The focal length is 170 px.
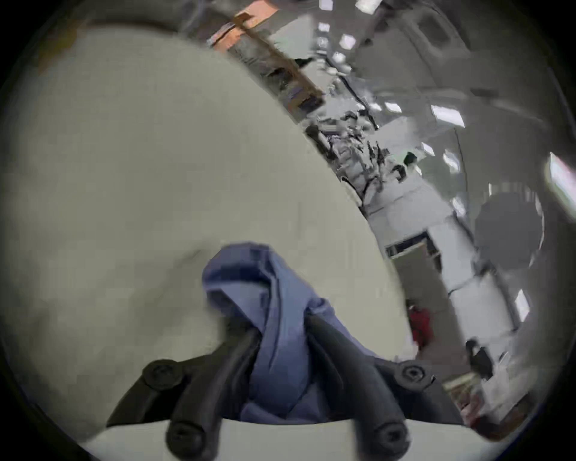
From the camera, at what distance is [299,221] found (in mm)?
378

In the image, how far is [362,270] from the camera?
1.903ft

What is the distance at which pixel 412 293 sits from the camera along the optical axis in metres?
0.988

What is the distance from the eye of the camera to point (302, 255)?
32.8cm

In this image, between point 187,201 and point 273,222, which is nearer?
point 187,201

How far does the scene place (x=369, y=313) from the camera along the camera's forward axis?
0.458 meters

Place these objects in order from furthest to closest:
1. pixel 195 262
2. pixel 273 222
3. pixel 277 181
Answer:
pixel 277 181 → pixel 273 222 → pixel 195 262

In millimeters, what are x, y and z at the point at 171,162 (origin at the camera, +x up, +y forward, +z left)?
(95, 188, 161)

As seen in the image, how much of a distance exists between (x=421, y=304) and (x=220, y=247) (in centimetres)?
131.9

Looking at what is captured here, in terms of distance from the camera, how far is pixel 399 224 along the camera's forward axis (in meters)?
2.755

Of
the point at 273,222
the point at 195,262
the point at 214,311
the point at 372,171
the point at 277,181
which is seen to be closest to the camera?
the point at 214,311

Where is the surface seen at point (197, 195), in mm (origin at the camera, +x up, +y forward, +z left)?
(47, 204, 121)

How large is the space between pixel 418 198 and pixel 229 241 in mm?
3693

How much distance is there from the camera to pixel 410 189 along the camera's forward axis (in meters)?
2.966

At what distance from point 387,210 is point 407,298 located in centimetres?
261.4

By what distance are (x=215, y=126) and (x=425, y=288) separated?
57.76 inches

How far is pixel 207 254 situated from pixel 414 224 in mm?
3310

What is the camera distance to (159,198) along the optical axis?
0.157 m

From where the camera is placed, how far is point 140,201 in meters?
0.135

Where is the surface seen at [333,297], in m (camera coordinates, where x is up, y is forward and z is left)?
(-0.142, 0.338, -0.095)

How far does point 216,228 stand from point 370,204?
4010mm

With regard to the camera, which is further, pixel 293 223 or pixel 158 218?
pixel 293 223

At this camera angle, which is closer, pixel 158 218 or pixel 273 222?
pixel 158 218
